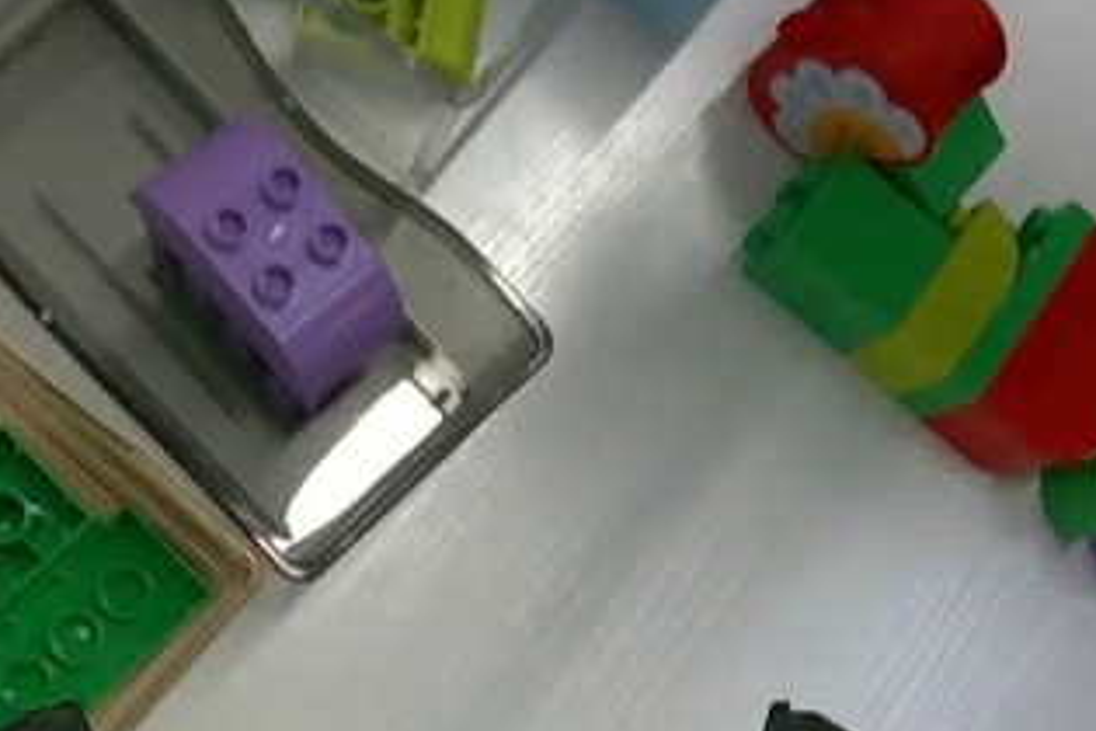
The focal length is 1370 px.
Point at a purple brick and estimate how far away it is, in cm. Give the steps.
Pixel: (266, 248)
Edge pixels: (187, 156), (363, 368)
Apparent size = √((363 − 187)² + (368 − 156)²) = 276 px
Physical size ≈ 6.1 cm
Distance from the camera = focal length × physical size / apparent size = 1370 × 6.1 / 276 = 30.3 cm
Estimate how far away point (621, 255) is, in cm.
37.4
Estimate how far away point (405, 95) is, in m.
0.363
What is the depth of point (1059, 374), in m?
0.362
